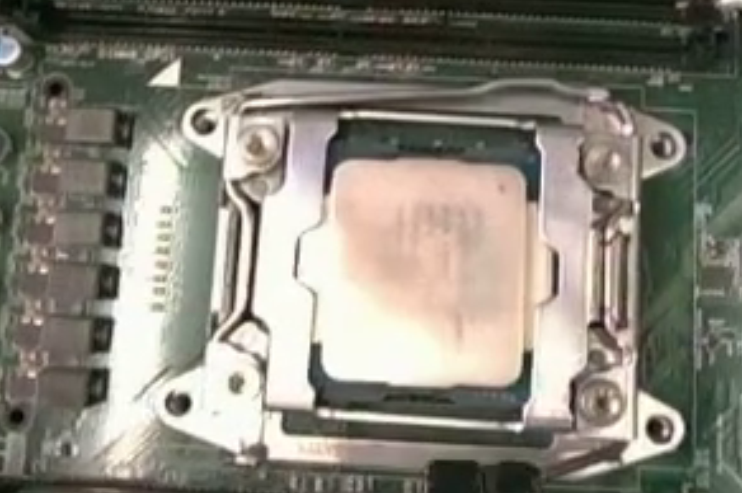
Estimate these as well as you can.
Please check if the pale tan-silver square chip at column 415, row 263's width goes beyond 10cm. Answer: No.
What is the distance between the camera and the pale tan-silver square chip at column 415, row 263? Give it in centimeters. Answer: 19.4
